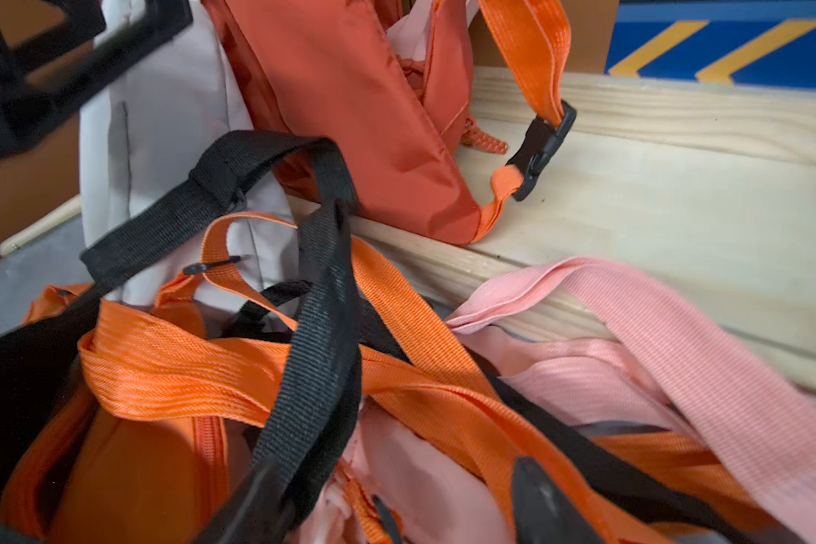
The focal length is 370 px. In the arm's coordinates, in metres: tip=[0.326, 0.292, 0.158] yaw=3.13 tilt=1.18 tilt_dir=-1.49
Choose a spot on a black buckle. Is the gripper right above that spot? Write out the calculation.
Black buckle: at (542, 142)
Where the gripper would land: (437, 526)
Offset right in the picture ≈ 0.086 m
Offset up in the picture ≈ 0.201 m
Picture right, in the arm's axes = (cos(yaw), sin(yaw)) = (cos(3.13), sin(3.13)) = (-1.000, 0.012)
Picture up, in the arm's axes = (-sin(yaw), cos(yaw)) = (-0.012, -1.000)
Move = offset right × picture right + offset up × picture up = 0.086 × (-1.000, 0.012) + 0.201 × (-0.012, -1.000) = (-0.088, -0.200) m
Goal = tip + move = (0.326, 0.292) + (-0.088, -0.200) = (0.238, 0.092) m
Distance to move = √((-0.088)² + (-0.200)²) = 0.219 m
Lined up (within 0.02 m)? 0.219 ≥ 0.02, so no
